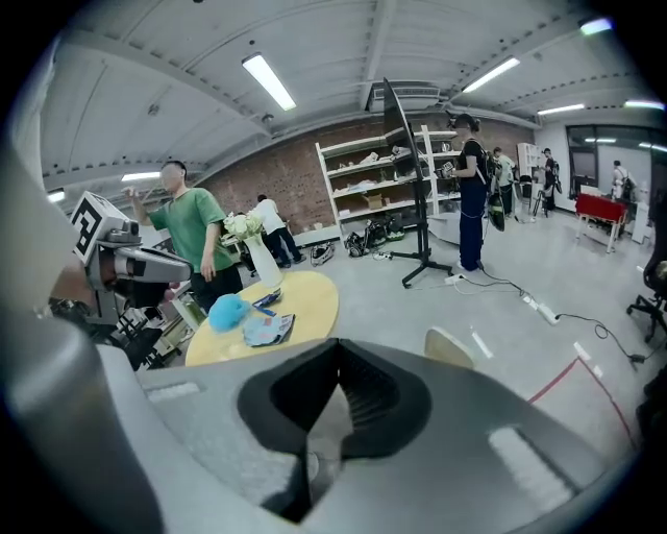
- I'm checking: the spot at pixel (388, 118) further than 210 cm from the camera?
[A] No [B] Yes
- A
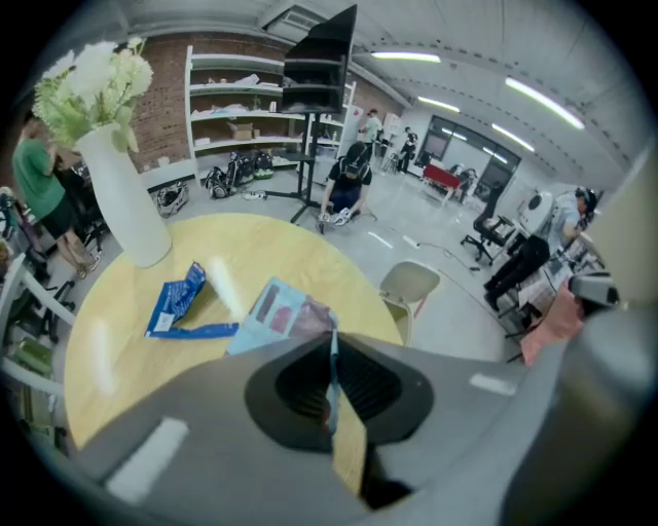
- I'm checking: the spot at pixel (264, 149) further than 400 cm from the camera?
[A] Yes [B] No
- B
